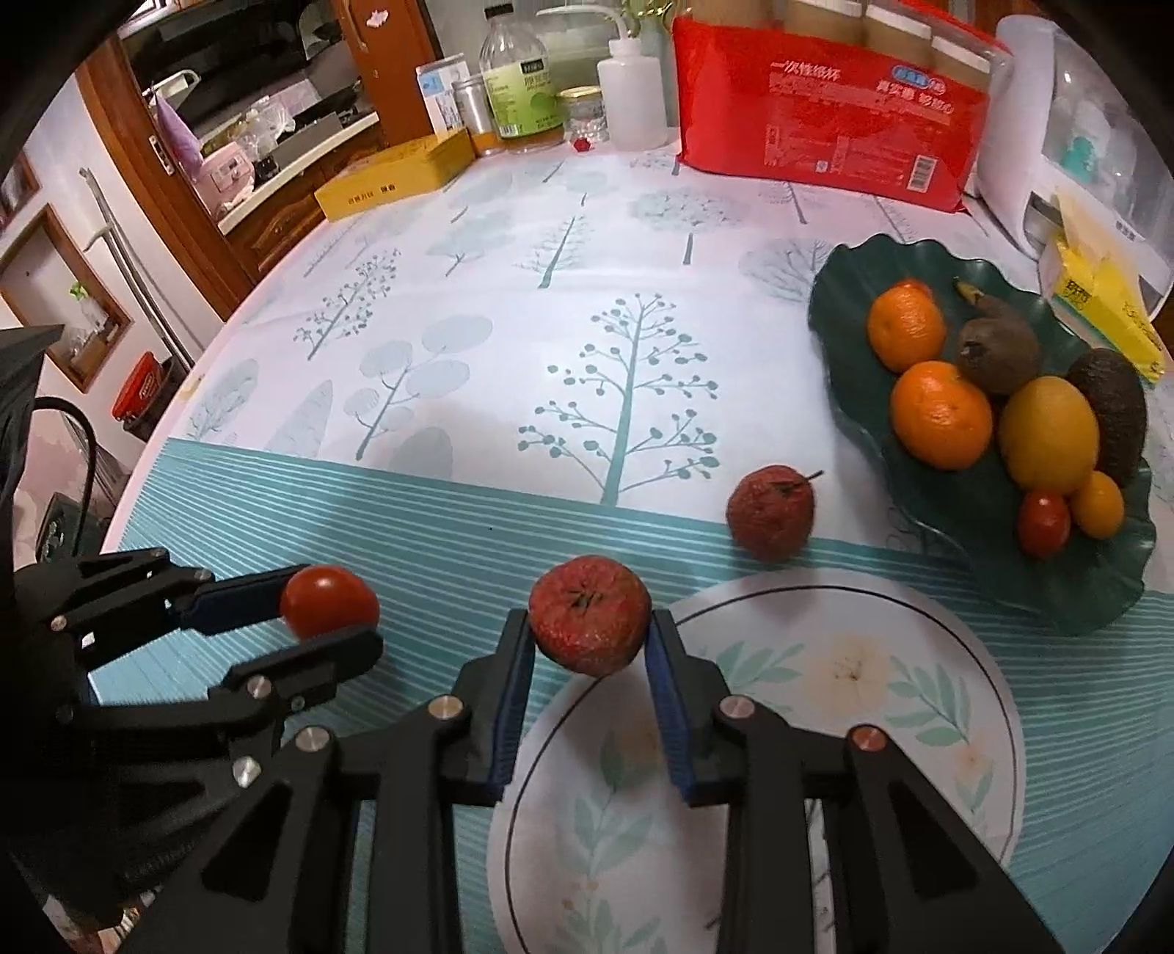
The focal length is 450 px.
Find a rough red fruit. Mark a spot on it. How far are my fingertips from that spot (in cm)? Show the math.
Where the fingertips would meet: pixel (592, 628), depth ≈ 12.9 cm
Rough red fruit: pixel (588, 607), depth ≈ 10.4 cm
Forward = object depth − fingertip depth = 10.4 − 12.9 = -2.5 cm
Right of the fingertips ≈ -0.1 cm
Down from the fingertips ≈ -1.2 cm
Distance = √(forward² + right² + down²) = √((-2.5)² + (-0.1)² + (-1.2)²) = 2.8 cm
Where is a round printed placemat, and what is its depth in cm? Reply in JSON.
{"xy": [601, 862], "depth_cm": 10.8}
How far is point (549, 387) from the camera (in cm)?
19.7
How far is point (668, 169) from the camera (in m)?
0.305
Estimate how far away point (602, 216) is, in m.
0.271
